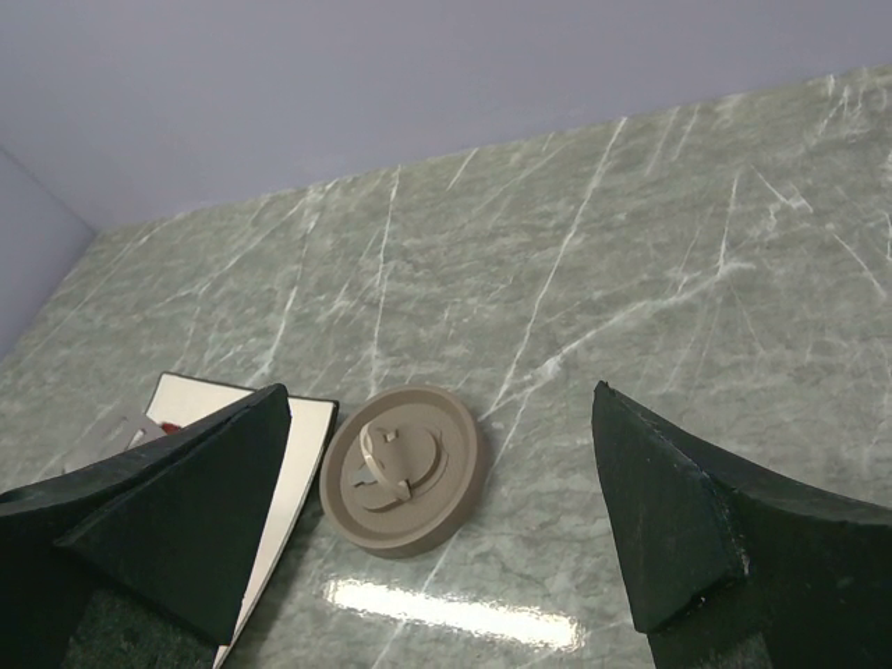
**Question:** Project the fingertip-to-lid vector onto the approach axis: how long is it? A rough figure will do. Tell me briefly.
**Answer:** Looks like 8 cm.

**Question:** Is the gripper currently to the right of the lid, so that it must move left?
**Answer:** yep

